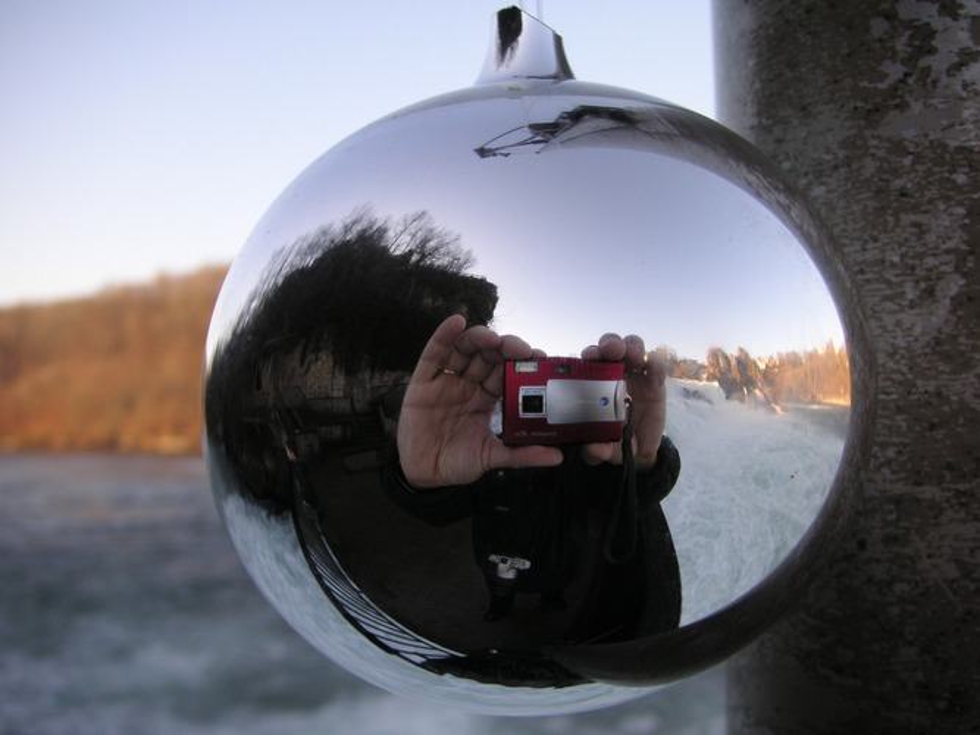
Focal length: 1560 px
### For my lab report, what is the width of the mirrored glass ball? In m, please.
0.118

